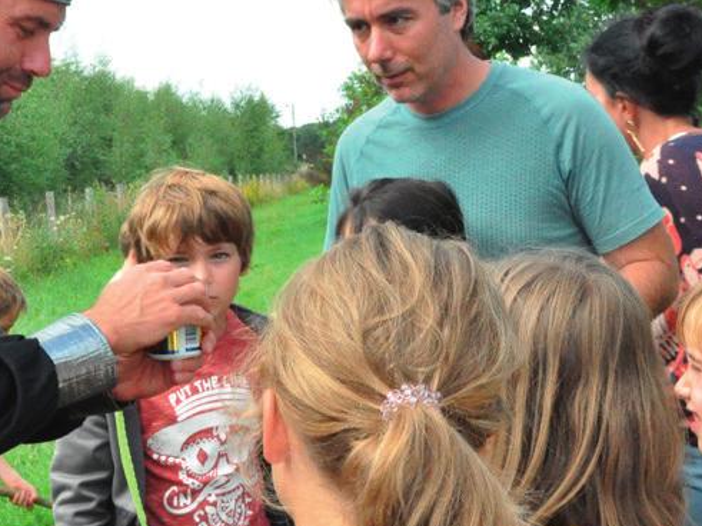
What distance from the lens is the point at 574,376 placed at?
2266mm

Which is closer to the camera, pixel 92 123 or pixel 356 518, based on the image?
pixel 356 518

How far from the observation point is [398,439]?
4.83 ft

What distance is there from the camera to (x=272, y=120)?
62.9 meters

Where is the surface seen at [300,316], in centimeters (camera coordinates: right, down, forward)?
(-7, 8, 164)

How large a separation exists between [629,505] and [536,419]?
9.0 inches

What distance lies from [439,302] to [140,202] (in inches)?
70.8

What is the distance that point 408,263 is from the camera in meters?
1.63

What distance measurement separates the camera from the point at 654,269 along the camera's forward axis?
10.8 feet

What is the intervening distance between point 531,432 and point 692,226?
162cm

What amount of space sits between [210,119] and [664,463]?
54.4 metres

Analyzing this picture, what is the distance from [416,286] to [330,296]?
0.12 metres

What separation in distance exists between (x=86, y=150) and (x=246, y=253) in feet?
120

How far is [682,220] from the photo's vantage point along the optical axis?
143 inches

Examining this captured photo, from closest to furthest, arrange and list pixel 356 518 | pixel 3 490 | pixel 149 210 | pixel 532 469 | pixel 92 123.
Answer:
pixel 356 518 → pixel 532 469 → pixel 149 210 → pixel 3 490 → pixel 92 123

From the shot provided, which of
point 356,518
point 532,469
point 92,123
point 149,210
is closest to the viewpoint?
point 356,518

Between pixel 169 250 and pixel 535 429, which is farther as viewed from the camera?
pixel 169 250

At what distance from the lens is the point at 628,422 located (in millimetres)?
2247

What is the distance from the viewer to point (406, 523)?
1.46 meters

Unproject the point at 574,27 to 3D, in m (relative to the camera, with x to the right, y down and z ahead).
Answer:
(2.36, -2.51, 12.65)

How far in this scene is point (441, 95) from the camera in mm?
3373

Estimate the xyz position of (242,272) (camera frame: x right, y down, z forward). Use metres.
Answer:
(-0.32, 0.03, 3.39)

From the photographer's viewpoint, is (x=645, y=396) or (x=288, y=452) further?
(x=645, y=396)
